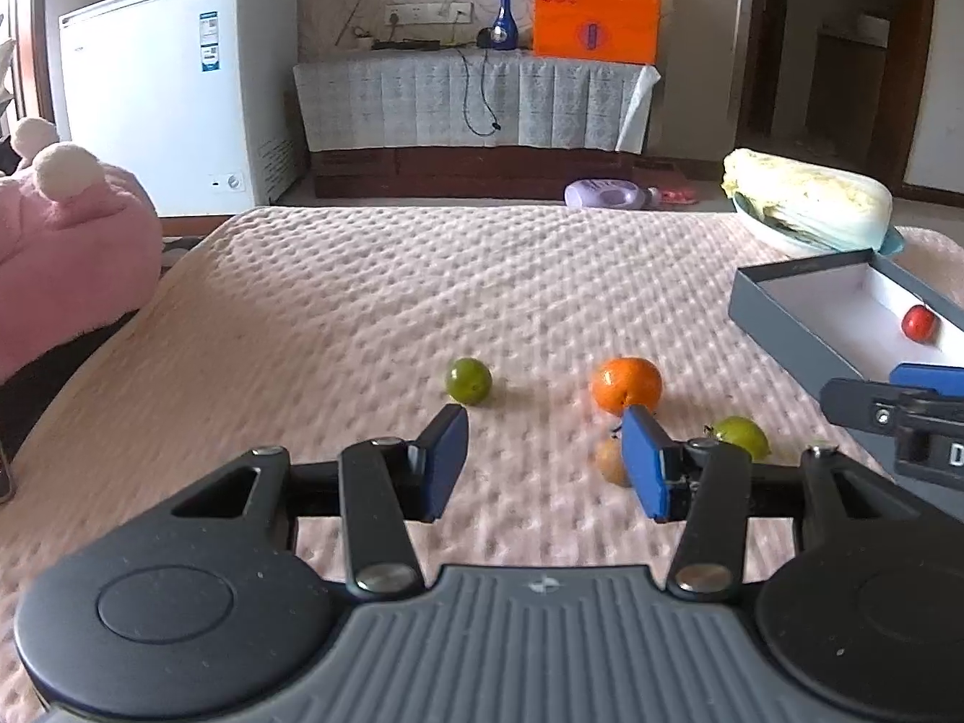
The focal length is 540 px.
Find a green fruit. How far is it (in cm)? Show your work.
Pixel: (469, 381)
Endpoints: (445, 381), (492, 381)
Span in the image = 492 - 445 = 47 px
Real span ≈ 2.7 cm
Depth = focal length · real span / span in the image = 540 · 2.7 / 47 = 31.0 cm
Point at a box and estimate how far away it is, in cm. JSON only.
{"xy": [826, 315], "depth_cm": 41.1}
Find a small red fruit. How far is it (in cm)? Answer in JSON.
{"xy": [918, 322], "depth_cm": 37.2}
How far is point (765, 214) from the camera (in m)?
0.56
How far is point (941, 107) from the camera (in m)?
2.13
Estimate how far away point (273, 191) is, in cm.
173.7
